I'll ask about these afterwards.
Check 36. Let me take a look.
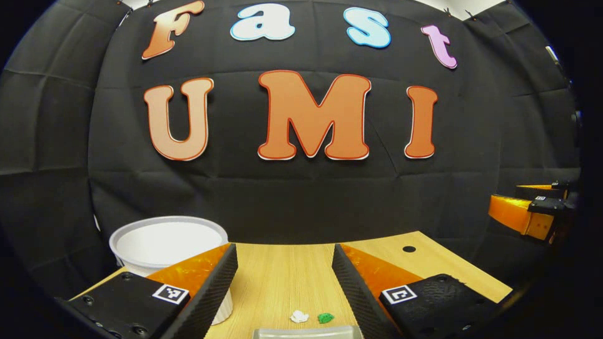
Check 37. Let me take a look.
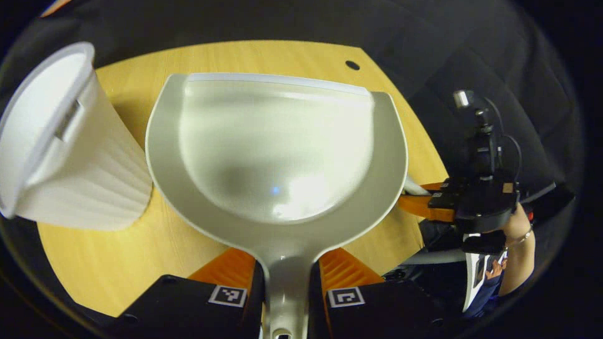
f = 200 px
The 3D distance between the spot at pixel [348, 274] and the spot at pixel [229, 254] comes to 7 centimetres.
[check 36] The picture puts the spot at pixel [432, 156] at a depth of 54 centimetres.
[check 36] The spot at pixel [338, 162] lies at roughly 52 centimetres from the camera.
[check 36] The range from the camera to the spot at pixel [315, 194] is 53 centimetres.
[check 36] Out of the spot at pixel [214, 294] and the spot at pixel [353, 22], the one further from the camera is the spot at pixel [353, 22].
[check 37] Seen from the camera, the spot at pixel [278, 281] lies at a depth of 10 centimetres.
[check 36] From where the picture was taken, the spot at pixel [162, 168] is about 47 centimetres away.
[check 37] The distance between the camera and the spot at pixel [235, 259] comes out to 10 centimetres.
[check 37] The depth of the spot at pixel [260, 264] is 10 centimetres.
